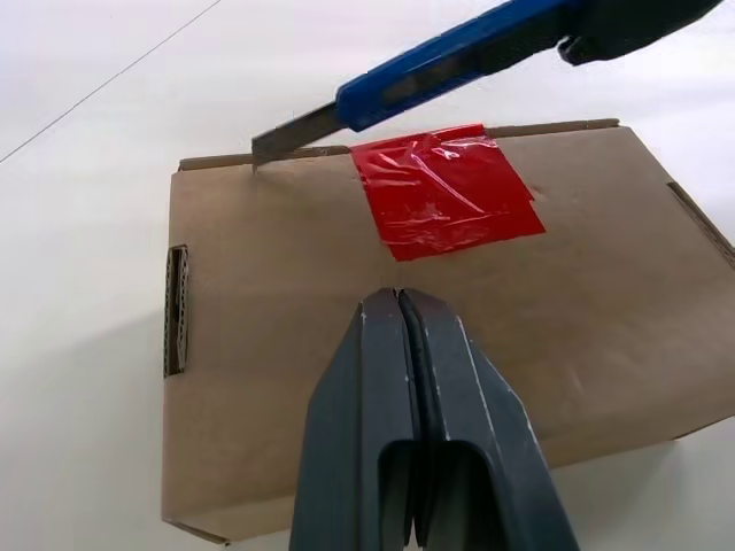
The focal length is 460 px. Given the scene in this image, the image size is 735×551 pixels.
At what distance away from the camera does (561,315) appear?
0.364 feet

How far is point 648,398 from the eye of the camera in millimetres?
99

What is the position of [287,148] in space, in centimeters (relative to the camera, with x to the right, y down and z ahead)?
(-2.4, -3.9, 13.9)

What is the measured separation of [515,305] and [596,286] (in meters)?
0.024

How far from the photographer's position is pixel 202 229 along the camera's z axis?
0.408 ft

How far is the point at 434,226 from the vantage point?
128mm

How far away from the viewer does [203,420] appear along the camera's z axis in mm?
91

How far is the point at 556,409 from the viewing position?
96mm

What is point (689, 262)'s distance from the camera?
0.125 metres

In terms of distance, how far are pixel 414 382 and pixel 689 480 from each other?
12.2cm

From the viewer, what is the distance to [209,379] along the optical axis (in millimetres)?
96

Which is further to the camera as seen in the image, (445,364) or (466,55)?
(466,55)

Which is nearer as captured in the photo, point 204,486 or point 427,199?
point 204,486

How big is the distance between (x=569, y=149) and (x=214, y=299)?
0.122 meters

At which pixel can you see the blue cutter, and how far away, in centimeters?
[459,55], 11.0 centimeters

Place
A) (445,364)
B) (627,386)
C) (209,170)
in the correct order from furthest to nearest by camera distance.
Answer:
1. (209,170)
2. (627,386)
3. (445,364)

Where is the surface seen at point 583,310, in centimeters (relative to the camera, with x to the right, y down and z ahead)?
(5.4, 0.8, 11.2)

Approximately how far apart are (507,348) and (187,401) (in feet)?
0.232
